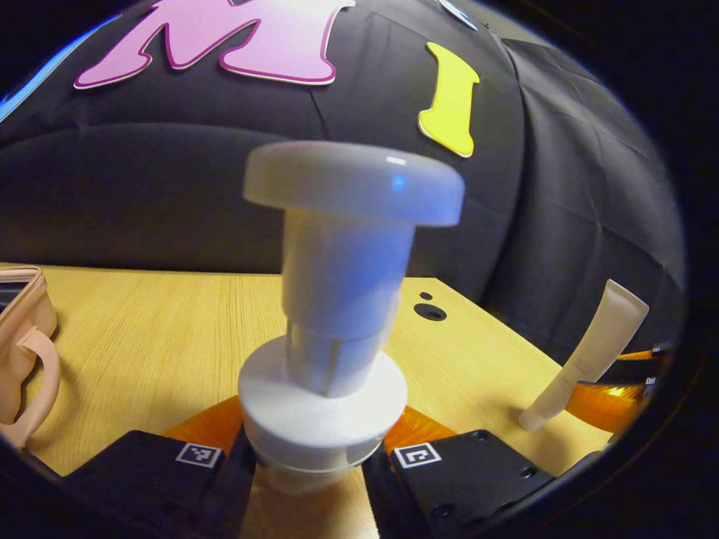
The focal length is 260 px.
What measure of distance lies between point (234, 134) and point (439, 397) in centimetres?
41.4

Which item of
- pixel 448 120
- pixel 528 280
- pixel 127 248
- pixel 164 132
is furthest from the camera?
pixel 528 280

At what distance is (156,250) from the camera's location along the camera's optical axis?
0.932ft

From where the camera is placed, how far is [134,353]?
15.9cm

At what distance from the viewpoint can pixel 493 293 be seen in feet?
2.275

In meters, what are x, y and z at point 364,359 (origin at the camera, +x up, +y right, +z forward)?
(-0.027, 0.002, 0.065)

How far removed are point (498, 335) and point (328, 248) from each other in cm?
45.2

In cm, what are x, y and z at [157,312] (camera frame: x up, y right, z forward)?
(-5.9, -23.8, 23.1)

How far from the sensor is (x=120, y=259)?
0.848 feet

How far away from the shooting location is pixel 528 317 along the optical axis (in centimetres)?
62.4

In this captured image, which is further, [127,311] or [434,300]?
[434,300]

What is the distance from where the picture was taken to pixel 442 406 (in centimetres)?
21.3

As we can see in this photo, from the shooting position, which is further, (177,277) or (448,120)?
(448,120)

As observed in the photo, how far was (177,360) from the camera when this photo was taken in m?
0.180

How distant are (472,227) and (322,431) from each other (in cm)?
57.4

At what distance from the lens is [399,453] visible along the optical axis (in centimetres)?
6.8

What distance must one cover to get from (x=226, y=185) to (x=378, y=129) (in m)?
0.238

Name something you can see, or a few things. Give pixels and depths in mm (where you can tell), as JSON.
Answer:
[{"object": "pink suitcase", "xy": [8, 345]}, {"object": "upright pump bottle", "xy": [331, 325], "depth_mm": 55}, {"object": "wooden counter", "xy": [153, 341], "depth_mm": 188}]
